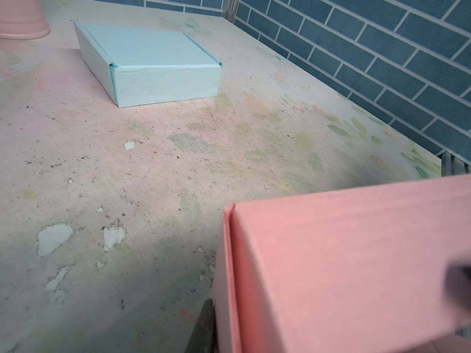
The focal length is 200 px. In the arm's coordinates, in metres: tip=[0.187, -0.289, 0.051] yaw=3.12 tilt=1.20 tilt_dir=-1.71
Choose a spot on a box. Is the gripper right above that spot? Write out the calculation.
Box: pixel (148, 66)
Going straight down, the gripper lands at: (201, 326)
Error right in the image: about -0.087 m
Error up in the image: about 0.223 m
Image right, in the arm's axes = (cos(yaw), sin(yaw)) = (cos(3.12), sin(3.12)) = (-1.000, 0.022)
Image up, in the arm's axes = (-sin(yaw), cos(yaw)) = (-0.022, -1.000)
Move = error right * image right + error up * image up = -0.087 * (-1.000, 0.022) + 0.223 * (-0.022, -1.000) = (0.082, -0.225) m
New position = tip + move = (0.187, -0.289) + (0.082, -0.225) = (0.269, -0.514) m
Length of the move = sqrt(0.082^2 + (-0.225)^2) = 0.239 m
Lined up (within 0.02 m)? 0.239 >= 0.02, so no
